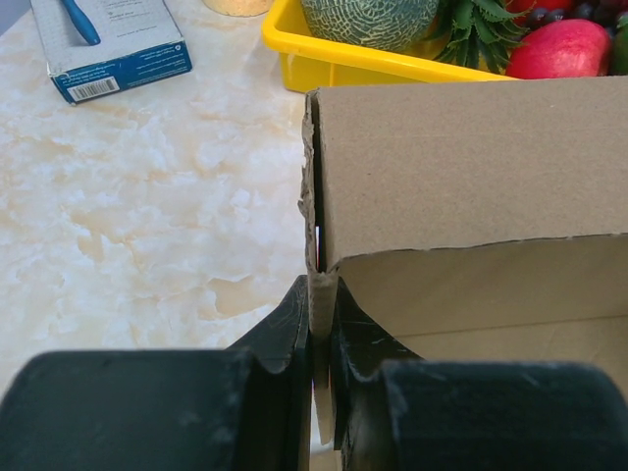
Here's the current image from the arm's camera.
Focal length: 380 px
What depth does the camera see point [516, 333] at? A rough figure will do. 24 centimeters.
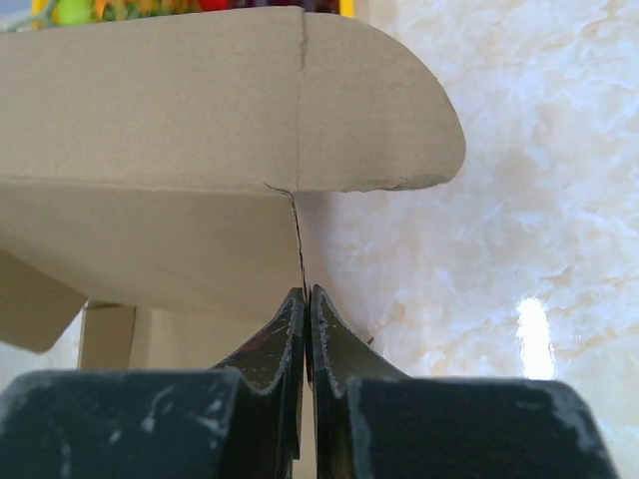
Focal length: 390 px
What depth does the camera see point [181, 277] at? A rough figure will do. 25 centimeters.
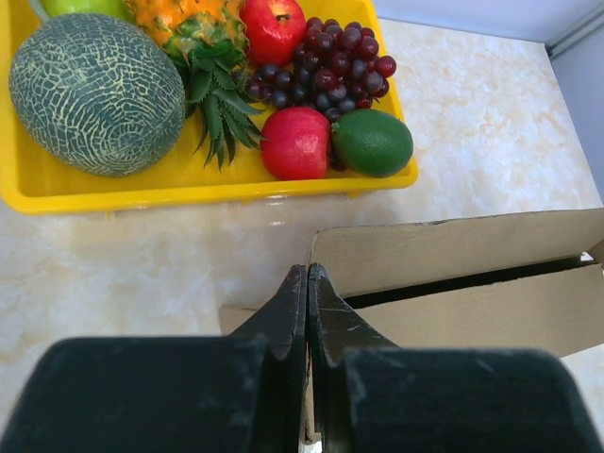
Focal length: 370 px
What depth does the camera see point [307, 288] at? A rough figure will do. 12 centimeters.
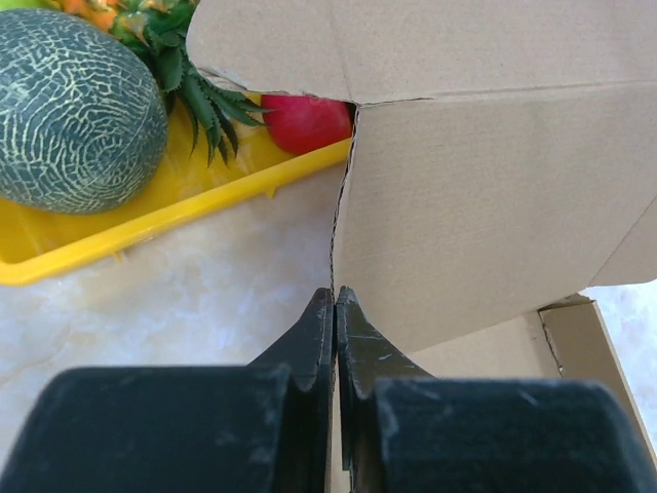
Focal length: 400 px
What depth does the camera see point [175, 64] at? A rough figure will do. 28 centimeters.
